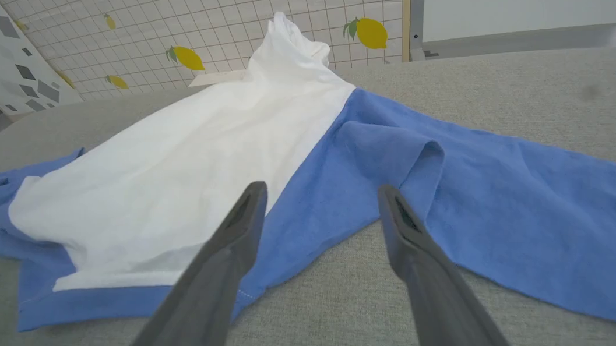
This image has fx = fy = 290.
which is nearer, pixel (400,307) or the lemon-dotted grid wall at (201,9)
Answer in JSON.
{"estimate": "pixel (400,307)"}

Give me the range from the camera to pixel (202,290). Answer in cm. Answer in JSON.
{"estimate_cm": 6.9}

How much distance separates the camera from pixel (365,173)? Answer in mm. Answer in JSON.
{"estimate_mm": 209}

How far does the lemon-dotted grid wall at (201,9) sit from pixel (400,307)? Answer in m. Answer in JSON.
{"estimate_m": 0.924}

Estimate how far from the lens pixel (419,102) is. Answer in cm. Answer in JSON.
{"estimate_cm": 27.4}

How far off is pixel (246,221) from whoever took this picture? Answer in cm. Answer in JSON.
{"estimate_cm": 9.0}

